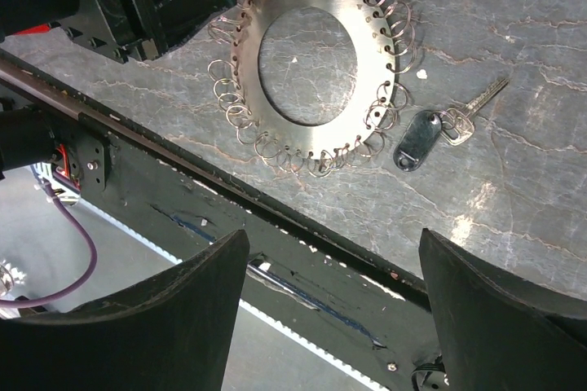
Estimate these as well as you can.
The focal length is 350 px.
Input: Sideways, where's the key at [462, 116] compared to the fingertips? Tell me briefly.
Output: Should be 8.7cm to the right.
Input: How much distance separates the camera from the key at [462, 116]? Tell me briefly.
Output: Close to 23.7cm.
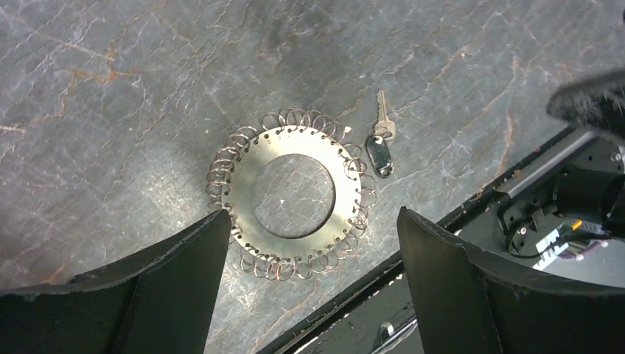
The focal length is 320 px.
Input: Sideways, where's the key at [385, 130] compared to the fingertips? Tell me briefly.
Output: Should be 7.3cm to the right.
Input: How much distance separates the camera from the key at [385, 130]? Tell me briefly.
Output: Close to 33.3cm.
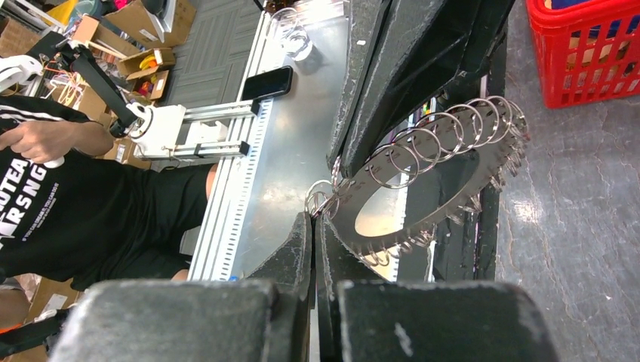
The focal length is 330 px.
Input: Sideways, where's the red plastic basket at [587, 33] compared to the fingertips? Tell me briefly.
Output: Should be 27.7cm to the right.
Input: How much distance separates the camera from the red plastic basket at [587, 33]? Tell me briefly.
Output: Close to 32.7cm.
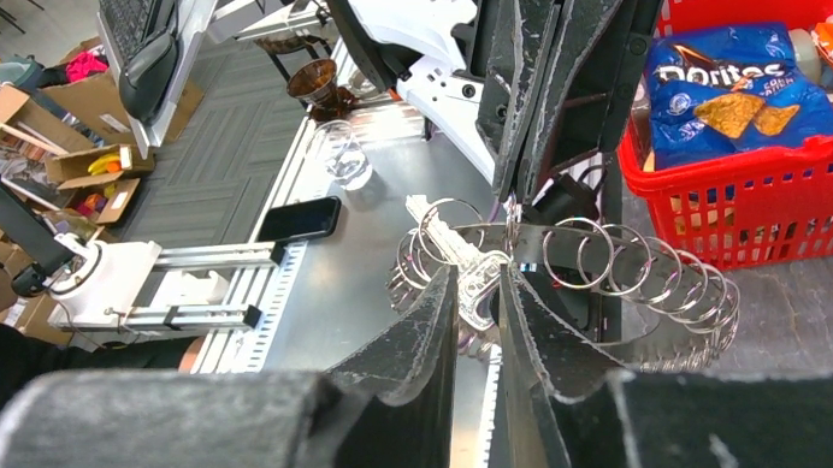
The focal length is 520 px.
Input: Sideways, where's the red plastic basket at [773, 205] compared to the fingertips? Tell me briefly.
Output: Should be 26.7cm to the right.
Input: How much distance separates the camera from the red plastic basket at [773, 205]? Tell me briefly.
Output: Close to 47.2cm.
